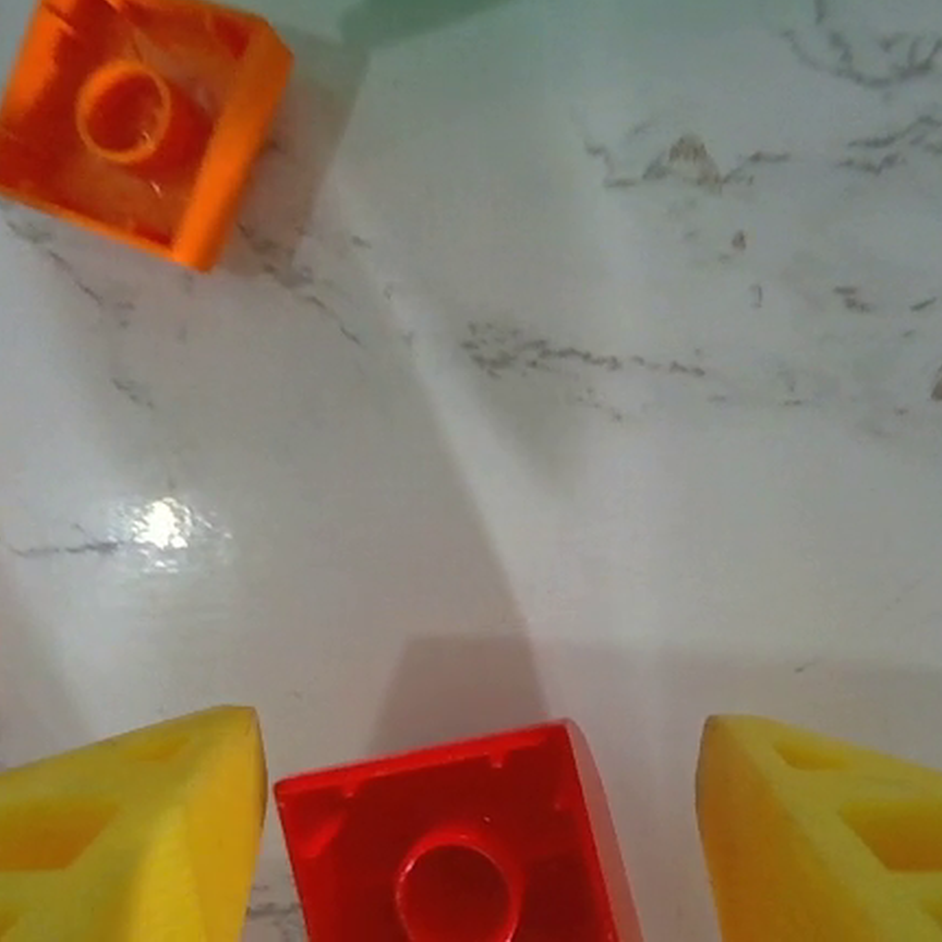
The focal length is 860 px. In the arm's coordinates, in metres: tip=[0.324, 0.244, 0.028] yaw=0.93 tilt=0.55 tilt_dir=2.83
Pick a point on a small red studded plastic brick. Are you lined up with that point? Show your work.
Small red studded plastic brick: pixel (480, 838)
Where the gripper would land: (482, 756)
Error right in the image ~ 0.001 m
Error up in the image ~ -0.007 m
Image right, in the arm's axes = (cos(yaw), sin(yaw)) = (cos(0.93), sin(0.93)) = (0.598, 0.802)
Image up, in the arm's axes = (-sin(yaw), cos(yaw)) = (-0.802, 0.598)
Move = error right * image right + error up * image up = 0.001 * (0.598, 0.802) + (-0.007) * (-0.802, 0.598) = (0.006, -0.003) m
New position = tip + move = (0.324, 0.244) + (0.006, -0.003) = (0.330, 0.241) m
Distance to move = sqrt(0.006**2 + (-0.003)**2) = 0.007 m
Lined up (within 0.02 m)? 0.007 < 0.02, so yes
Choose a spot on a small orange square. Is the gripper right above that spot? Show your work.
Small orange square: pixel (140, 101)
Where the gripper would land: (482, 756)
Error right in the image ~ -0.046 m
Error up in the image ~ 0.080 m
Image right, in the arm's axes = (cos(yaw), sin(yaw)) = (cos(0.93), sin(0.93)) = (0.598, 0.802)
Image up, in the arm's axes = (-sin(yaw), cos(yaw)) = (-0.802, 0.598)
Move = error right * image right + error up * image up = -0.046 * (0.598, 0.802) + 0.080 * (-0.802, 0.598) = (-0.092, 0.011) m
New position = tip + move = (0.324, 0.244) + (-0.092, 0.011) = (0.232, 0.255) m
Distance to move = sqrt((-0.092)**2 + 0.011**2) = 0.093 m
Lined up (within 0.02 m)? 0.093 >= 0.02, so no
